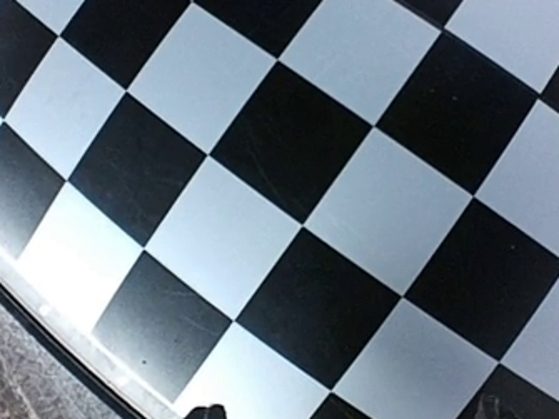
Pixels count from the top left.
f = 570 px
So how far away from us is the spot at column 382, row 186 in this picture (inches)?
5.7 in
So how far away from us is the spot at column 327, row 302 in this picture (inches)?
5.8 in
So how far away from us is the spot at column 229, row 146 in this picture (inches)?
6.0 in
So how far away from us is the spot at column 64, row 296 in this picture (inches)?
6.3 in
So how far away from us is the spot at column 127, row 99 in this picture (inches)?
6.2 in
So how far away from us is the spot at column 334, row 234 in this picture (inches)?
5.8 in
